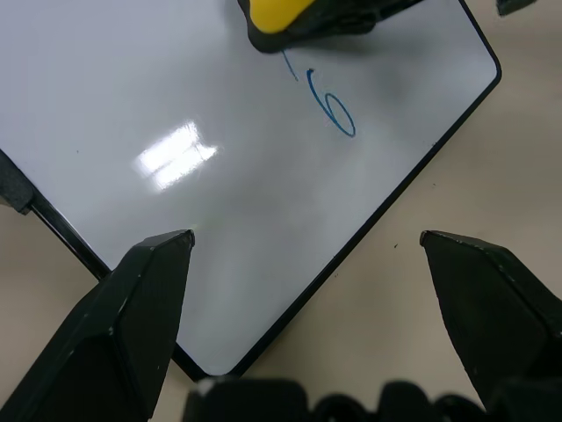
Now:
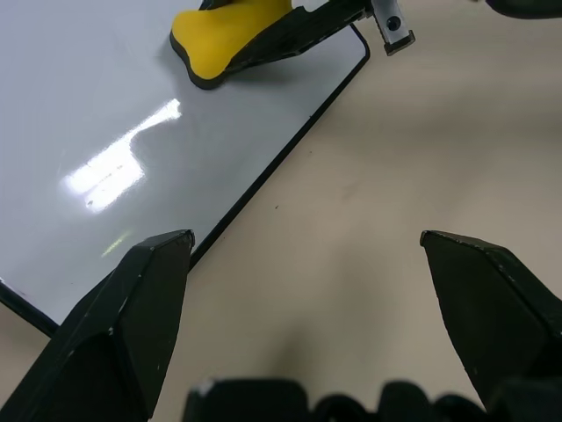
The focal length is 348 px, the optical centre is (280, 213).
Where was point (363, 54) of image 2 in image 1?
[494, 76]
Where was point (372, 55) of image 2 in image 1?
[503, 75]
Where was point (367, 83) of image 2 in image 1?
[497, 109]
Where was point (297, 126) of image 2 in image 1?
[420, 154]
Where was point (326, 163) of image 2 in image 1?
[449, 200]
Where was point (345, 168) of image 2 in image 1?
[471, 209]
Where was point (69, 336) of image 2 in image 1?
on the gripper
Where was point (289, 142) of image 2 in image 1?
[410, 173]
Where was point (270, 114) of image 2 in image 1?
[394, 140]
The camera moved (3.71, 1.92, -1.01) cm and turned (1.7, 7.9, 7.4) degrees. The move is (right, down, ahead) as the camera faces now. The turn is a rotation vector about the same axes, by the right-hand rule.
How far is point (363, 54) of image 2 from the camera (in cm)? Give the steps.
Same point in image 1: (494, 76)
Lens distortion: small
Without the rotation = (494, 76) rotated by (-1.7, -7.9, -7.4) degrees = (414, 75)
Shift in x = 414 - 363 = 51 px
Pixels from centre = 414 - 280 = 134 px
Depth = (focal length * move right - pixels from centre * move ahead) / shift = (348 * 3.71 - 134 * (-1.01)) / 51 = (1291.08 - (-135.34)) / 51 = 1426.42 / 51 = 28.0 cm
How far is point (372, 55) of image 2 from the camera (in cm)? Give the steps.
Same point in image 1: (503, 75)
Lens distortion: small
Without the rotation = (503, 75) rotated by (-1.7, -7.9, -7.4) degrees = (422, 74)
Shift in x = 422 - 372 = 50 px
Pixels from centre = 422 - 280 = 142 px
Depth = (focal length * move right - pixels from centre * move ahead) / shift = (348 * 3.71 - 142 * (-1.01)) / 50 = (1291.08 - (-143.42)) / 50 = 1434.5 / 50 = 28.7 cm
